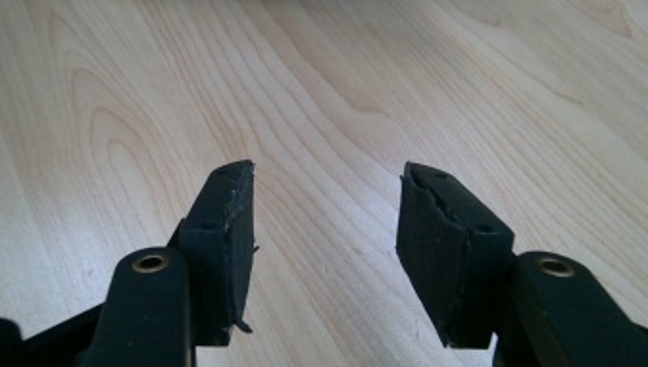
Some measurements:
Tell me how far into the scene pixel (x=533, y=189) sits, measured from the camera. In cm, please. 21.2 cm or so.
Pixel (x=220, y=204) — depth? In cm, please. Depth: 8.1 cm.
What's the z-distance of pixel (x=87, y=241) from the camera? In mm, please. That's 182 mm.
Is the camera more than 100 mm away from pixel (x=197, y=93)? yep
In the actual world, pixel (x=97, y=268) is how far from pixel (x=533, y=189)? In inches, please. About 8.2 in.
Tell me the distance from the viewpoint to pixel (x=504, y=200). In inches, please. Looks like 8.2 in.
